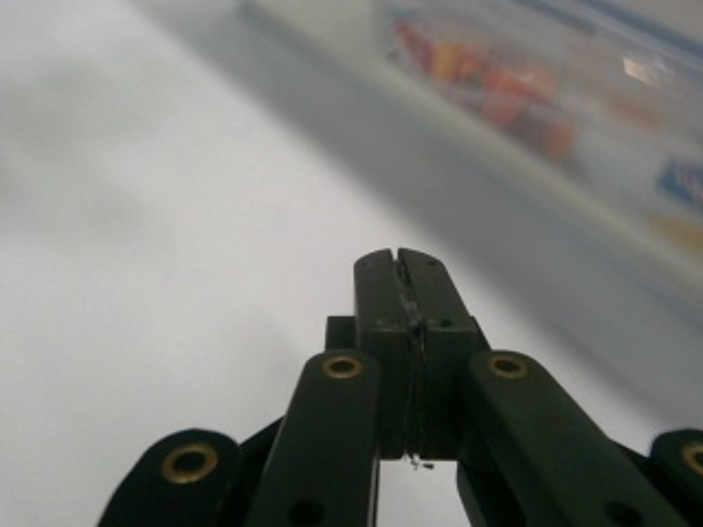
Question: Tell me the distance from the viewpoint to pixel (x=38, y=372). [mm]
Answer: I'd estimate 173mm.

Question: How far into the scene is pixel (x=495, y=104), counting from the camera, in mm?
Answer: Maybe 210mm.

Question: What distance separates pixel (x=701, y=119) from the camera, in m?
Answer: Pixel (x=701, y=119) sits about 0.196m away.

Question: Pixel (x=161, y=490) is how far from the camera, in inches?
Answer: Around 2.1in.

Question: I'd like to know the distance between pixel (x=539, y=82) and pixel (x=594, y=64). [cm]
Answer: It comes to 2.8cm.

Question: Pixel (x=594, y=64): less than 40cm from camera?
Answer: Yes

